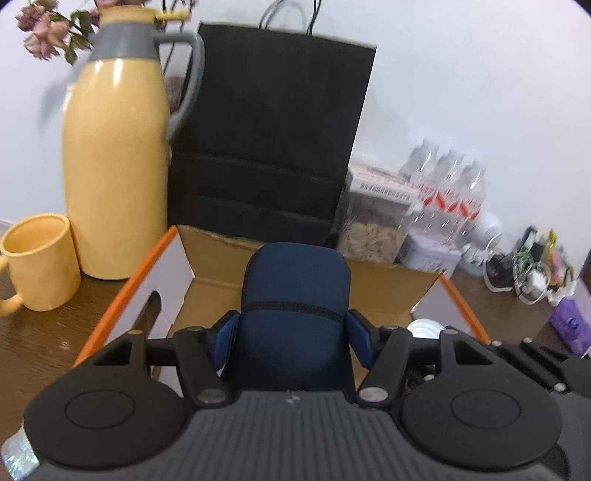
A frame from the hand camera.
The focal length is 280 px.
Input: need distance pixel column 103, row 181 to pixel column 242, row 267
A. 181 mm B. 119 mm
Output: A.
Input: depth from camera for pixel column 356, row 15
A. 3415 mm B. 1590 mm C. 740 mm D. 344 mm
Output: D.
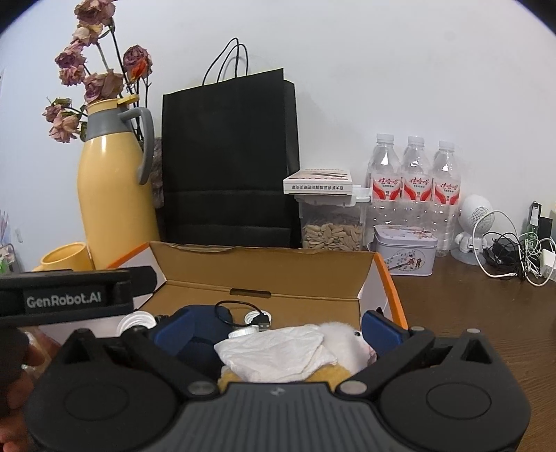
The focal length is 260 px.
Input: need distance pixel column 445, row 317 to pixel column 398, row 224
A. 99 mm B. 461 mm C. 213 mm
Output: C.
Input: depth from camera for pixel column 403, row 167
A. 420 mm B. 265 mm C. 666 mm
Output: A.
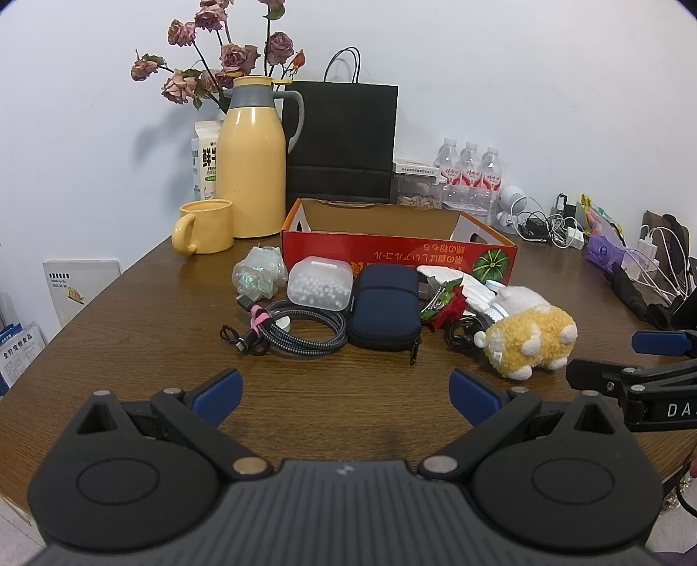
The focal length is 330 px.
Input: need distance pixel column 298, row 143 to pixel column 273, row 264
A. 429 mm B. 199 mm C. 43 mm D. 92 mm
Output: A.
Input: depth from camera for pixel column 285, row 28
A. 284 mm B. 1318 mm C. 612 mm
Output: C.
